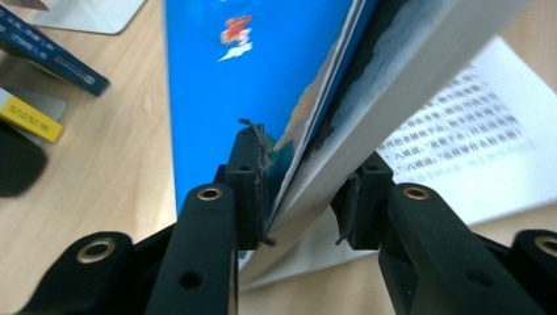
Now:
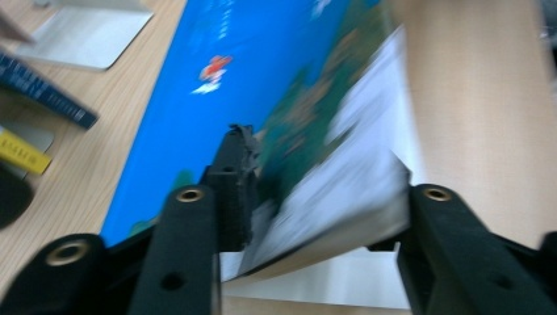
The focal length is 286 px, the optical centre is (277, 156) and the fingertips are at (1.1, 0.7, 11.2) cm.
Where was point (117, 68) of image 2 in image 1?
[129, 33]
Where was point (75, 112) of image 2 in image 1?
[85, 79]
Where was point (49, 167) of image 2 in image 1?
[62, 134]
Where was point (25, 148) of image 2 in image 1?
[35, 116]
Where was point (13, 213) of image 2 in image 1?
[27, 180]
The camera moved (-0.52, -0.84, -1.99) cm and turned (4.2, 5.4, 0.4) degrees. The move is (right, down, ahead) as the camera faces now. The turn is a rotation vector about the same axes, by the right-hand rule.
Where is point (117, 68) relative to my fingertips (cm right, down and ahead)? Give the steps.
Same point in image 1: (129, 33)
Lens distortion: small
With the camera's turn undone = (129, 33) rotated by (-4.2, -5.4, -0.4) degrees = (97, 52)
Parallax in x = 97 − 117 = -20 px
Pixels from centre = 97 − 277 = -180 px
Depth = (focal length × move right − pixels from centre × move ahead) / parallax = (286 × (-0.52) − (-180) × (-1.99)) / (-20) = (-148.72 − 358.2) / (-20) = -506.92 / (-20) = 25.3 cm
Right of the camera ≈ -14.3 cm
Down from the camera ≈ -7.9 cm
From the fingertips = (right, down, depth) − fingertips = (-14.3, -7.9, 25.3) − (1.1, 0.7, 11.2) = (-15.4, -8.6, 14.1) cm
Between the fingers? no
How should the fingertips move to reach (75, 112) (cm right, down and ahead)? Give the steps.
Same point in image 1: (85, 79)
Lens distortion: small
With the camera's turn undone = (85, 79) rotated by (-4.2, -5.4, -0.4) degrees = (47, 98)
Parallax in x = 47 − 75 = -28 px
Pixels from centre = 47 − 277 = -230 px
Depth = (focal length × move right − pixels from centre × move ahead) / parallax = (286 × (-0.52) − (-230) × (-1.99)) / (-28) = (-148.72 − 457.7) / (-28) = -606.42 / (-28) = 21.7 cm
Right of the camera ≈ -15.5 cm
Down from the camera ≈ -3.4 cm
From the fingertips = (right, down, depth) − fingertips = (-15.5, -3.4, 21.7) − (1.1, 0.7, 11.2) = (-16.6, -4.1, 10.5) cm
Between the fingers? no
